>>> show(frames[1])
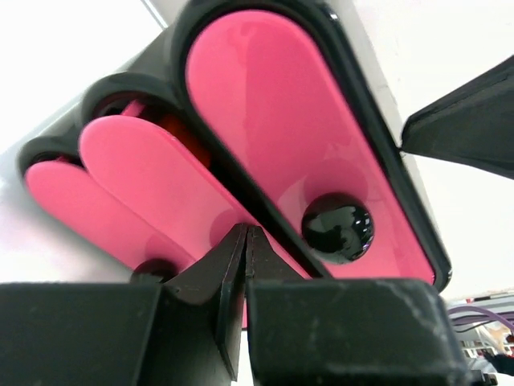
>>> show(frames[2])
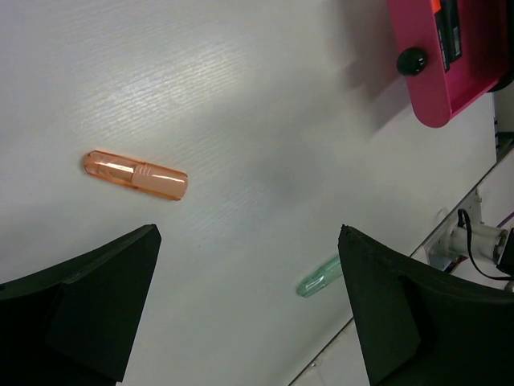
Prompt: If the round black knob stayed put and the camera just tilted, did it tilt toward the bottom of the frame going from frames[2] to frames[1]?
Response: No

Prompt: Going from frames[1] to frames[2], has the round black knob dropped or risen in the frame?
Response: Risen

